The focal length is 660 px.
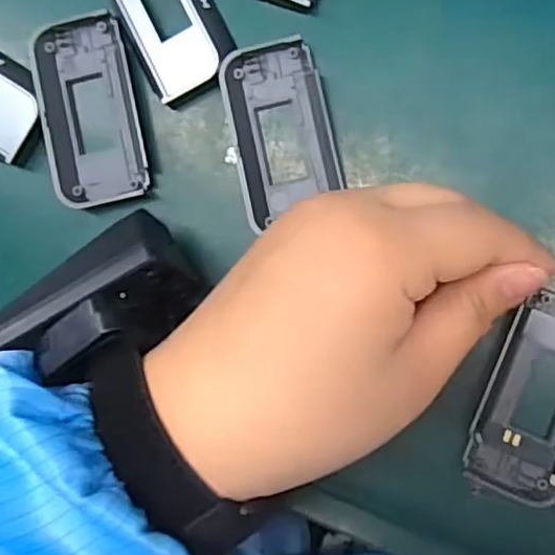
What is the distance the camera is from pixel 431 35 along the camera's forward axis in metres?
0.242

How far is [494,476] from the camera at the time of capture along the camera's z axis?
0.245 metres

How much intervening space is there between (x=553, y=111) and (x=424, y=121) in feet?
0.160

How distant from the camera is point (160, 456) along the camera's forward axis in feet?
0.676

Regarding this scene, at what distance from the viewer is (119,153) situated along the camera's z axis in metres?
0.274

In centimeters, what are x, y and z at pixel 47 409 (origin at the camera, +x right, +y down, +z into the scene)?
(-6.5, 3.7, 20.7)

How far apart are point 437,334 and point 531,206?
7.3 cm

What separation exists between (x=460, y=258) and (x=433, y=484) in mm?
103

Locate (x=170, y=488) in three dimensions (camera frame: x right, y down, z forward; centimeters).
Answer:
(-2.9, 6.0, 20.3)

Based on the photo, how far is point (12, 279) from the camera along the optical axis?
0.913 ft

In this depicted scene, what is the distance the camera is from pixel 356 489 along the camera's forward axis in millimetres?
261

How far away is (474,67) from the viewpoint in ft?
0.788

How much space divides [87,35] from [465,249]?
178mm

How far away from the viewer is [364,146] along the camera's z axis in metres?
0.253

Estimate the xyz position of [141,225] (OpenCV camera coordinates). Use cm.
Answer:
(-4.6, -2.0, 23.9)

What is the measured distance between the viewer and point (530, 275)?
209 mm

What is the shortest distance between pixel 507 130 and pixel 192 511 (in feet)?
0.559
